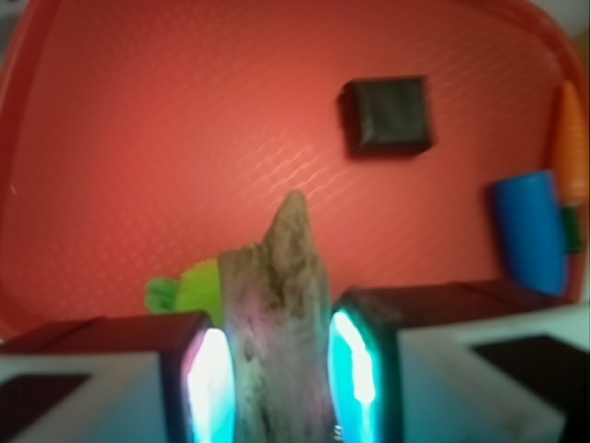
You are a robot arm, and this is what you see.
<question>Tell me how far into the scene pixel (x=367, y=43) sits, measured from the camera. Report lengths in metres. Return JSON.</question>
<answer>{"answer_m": 0.206}</answer>
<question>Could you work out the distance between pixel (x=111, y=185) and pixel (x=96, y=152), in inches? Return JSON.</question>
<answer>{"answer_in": 1.0}</answer>
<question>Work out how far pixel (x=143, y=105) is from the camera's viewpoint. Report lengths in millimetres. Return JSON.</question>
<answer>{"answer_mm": 201}</answer>
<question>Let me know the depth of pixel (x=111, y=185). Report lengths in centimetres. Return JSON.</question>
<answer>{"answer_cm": 19.8}</answer>
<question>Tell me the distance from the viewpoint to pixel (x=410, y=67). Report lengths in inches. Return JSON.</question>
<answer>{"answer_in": 8.2}</answer>
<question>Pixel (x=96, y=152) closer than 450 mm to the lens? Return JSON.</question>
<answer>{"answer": true}</answer>
